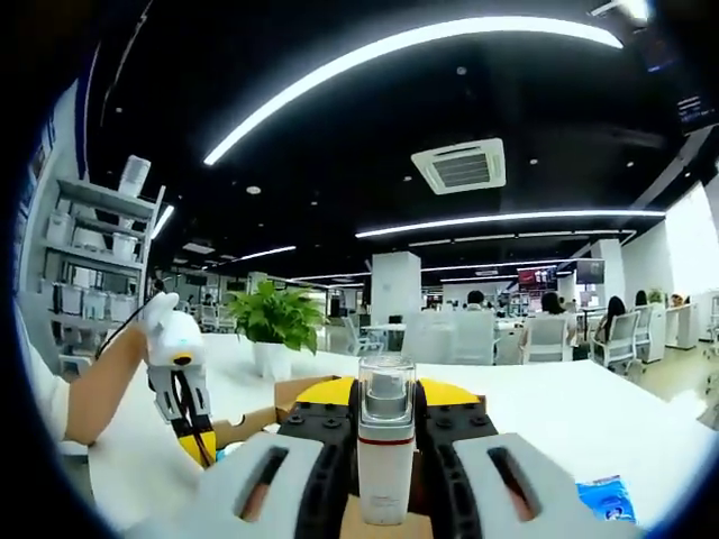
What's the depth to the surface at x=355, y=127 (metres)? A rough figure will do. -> About 2.0m.
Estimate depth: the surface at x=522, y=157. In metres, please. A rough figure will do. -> About 2.0m.
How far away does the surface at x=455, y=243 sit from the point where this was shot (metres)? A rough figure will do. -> About 4.6m.
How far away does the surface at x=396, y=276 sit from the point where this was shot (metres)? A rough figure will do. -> About 4.8m.
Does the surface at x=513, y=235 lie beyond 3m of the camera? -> Yes.
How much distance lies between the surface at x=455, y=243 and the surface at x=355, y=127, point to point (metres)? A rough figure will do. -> About 3.3m.
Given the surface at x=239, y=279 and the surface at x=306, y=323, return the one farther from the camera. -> The surface at x=239, y=279.
